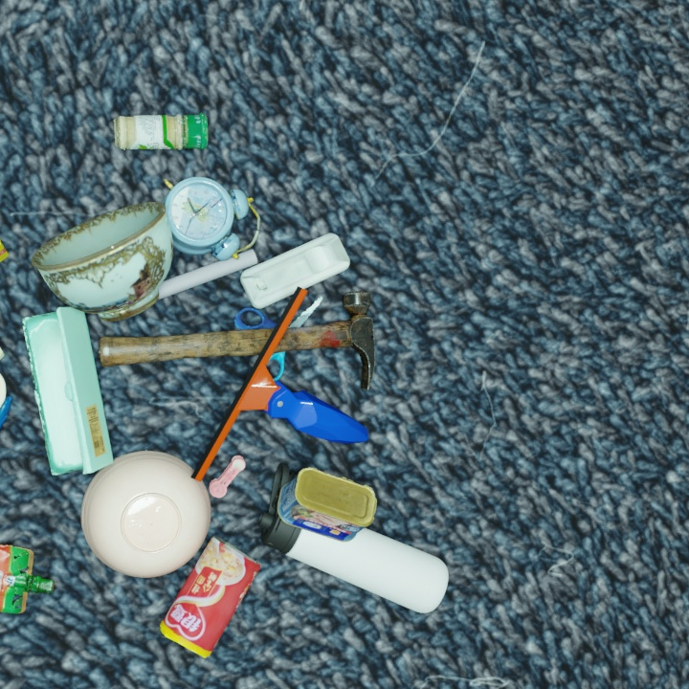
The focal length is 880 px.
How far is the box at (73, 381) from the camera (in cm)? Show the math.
Edges: (55, 310), (86, 474)
Physical span ≈ 18.7 cm
Span in pixels = sqrt((86 - 55)^2 + (474 - 310)^2) = 167 px
Distance = focal length * physical span / span in pixels = 880 * 18.7 / 167 = 98.5 cm
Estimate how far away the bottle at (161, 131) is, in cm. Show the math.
Edges: (113, 132), (208, 130)
Physical span ≈ 11.1 cm
Span in pixels = sqrt((208 - 113)^2 + (132 - 130)^2) = 95 px
Distance = focal length * physical span / span in pixels = 880 * 11.1 / 95 = 102.8 cm
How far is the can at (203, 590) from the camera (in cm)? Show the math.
Edges: (238, 549), (181, 645)
Physical span ≈ 12.9 cm
Span in pixels = sqrt((238 - 181)^2 + (645 - 549)^2) = 112 px
Distance = focal length * physical span / span in pixels = 880 * 12.9 / 112 = 101.4 cm
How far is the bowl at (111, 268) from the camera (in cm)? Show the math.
Edges: (31, 260), (172, 260)
Physical span ≈ 15.7 cm
Span in pixels = 172 - 31 = 141 px
Distance = focal length * physical span / span in pixels = 880 * 15.7 / 141 = 98.0 cm
